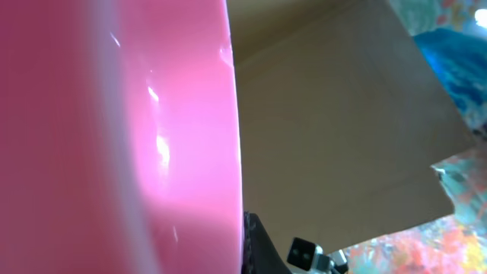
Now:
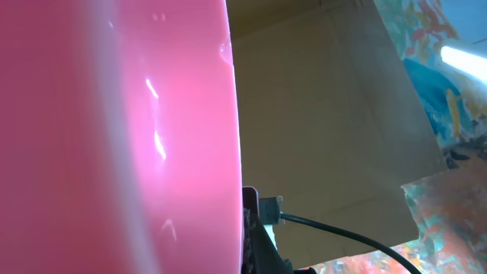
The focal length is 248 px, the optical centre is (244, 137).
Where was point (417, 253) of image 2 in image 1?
[473, 230]
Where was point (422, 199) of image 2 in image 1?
[472, 173]
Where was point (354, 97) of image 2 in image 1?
[376, 90]
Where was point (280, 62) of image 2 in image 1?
[302, 66]
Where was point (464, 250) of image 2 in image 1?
out of view
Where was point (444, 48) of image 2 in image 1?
[478, 11]
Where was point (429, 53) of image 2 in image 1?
[464, 18]
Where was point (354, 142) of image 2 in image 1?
[380, 131]
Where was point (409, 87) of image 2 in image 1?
[428, 73]
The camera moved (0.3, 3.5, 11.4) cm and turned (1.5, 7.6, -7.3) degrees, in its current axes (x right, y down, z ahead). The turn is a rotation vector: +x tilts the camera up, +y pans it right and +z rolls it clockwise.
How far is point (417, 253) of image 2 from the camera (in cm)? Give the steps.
In image 1: (473, 230)
Lens distortion: small
Corrected for the turn = (473, 230) rotated by (-1.5, -7.6, 7.3) degrees = (408, 252)
Parallax in x = 408 - 417 = -9 px, too small to triangulate
Depth ≈ 202.2 cm
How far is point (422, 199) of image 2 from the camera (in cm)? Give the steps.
In image 1: (472, 173)
Lens distortion: small
Corrected for the turn = (472, 173) rotated by (-1.5, -7.6, 7.3) degrees = (413, 200)
Parallax in x = 413 - 422 = -9 px, too small to triangulate
Depth ≈ 204.1 cm
